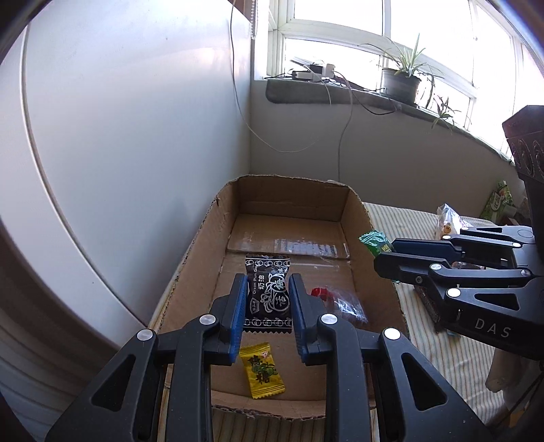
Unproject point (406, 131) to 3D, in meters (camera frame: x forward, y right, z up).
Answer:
(0.532, 0.463, 0.318)

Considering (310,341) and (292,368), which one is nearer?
(310,341)

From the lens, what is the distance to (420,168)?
59.8cm

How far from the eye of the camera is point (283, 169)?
2.292ft

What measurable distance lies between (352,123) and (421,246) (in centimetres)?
57.1

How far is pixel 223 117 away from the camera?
37.8cm

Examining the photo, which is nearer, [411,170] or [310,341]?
[310,341]

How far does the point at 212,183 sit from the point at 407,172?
0.664 meters

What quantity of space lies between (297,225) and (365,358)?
240 millimetres

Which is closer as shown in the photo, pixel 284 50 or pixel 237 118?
pixel 237 118

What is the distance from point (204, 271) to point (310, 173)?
1.923 ft

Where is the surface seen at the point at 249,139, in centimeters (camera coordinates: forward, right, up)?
(63.0, -6.0, 27.9)

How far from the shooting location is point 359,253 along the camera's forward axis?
8.77 inches

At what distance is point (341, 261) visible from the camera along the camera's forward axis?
0.244 meters

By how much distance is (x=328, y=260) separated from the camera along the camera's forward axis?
24.6 centimetres

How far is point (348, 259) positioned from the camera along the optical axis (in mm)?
246

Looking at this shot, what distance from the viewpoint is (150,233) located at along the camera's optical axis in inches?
7.99

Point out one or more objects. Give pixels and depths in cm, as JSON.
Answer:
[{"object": "black plum candy", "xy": [267, 292], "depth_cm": 11.4}, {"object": "open cardboard box", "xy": [210, 238], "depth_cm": 21.1}, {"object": "plant pot", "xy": [399, 85], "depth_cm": 47.4}, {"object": "yellow candy", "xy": [260, 371], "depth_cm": 13.6}, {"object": "white wall", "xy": [135, 136], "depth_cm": 15.3}]
